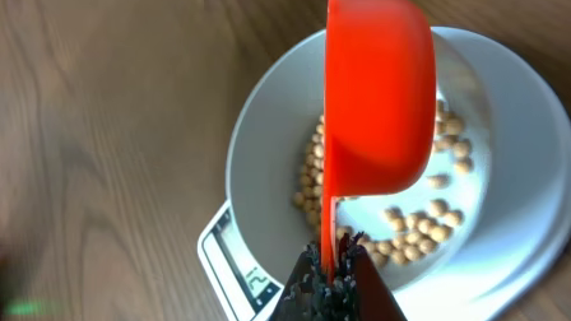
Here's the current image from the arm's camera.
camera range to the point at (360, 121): 98 mm.
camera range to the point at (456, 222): 166 mm.
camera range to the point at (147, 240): 352 mm.
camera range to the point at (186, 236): 327 mm.
